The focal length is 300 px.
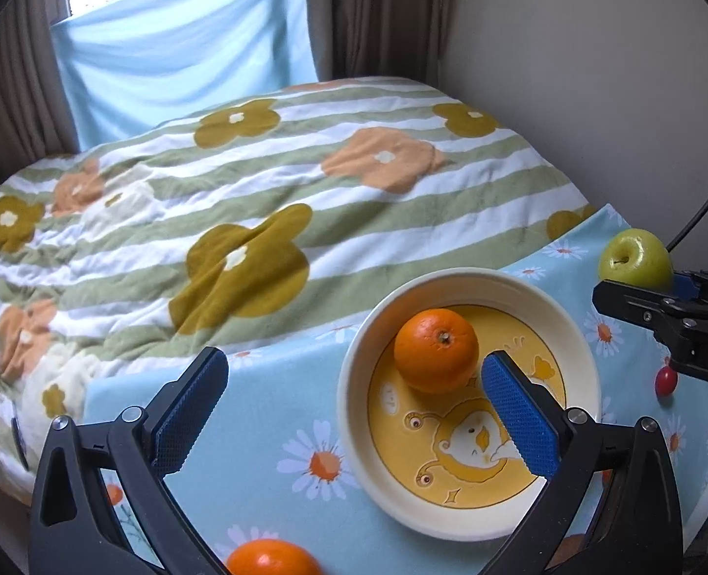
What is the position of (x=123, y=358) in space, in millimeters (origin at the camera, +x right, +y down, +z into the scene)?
(-387, 129, 390)

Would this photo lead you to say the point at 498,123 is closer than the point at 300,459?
No

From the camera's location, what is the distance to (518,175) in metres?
0.608

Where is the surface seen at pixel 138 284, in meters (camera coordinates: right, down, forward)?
(-0.413, 0.003, 0.472)

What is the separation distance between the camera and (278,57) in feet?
3.272

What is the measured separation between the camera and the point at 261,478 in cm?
17.3

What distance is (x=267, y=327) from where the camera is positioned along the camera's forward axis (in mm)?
427

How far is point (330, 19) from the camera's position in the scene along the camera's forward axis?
833mm

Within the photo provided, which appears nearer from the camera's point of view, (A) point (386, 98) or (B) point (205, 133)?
(B) point (205, 133)

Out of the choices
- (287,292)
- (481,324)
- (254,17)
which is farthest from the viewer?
(254,17)

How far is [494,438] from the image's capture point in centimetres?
18.2

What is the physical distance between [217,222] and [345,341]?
450 millimetres

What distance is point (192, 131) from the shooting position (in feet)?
2.358

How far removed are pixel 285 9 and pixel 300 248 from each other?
3.743ft

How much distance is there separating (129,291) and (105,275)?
104 mm

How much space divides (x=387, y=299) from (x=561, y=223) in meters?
0.548

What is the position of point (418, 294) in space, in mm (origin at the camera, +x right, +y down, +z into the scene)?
(48, 6, 222)

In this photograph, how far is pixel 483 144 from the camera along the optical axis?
0.693 meters

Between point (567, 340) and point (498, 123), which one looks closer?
point (567, 340)

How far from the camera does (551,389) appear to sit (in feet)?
0.649

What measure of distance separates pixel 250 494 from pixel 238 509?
0.054ft

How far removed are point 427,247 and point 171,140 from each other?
2.541 ft

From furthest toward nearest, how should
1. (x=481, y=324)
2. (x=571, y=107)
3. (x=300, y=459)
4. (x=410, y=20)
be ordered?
(x=410, y=20), (x=571, y=107), (x=481, y=324), (x=300, y=459)
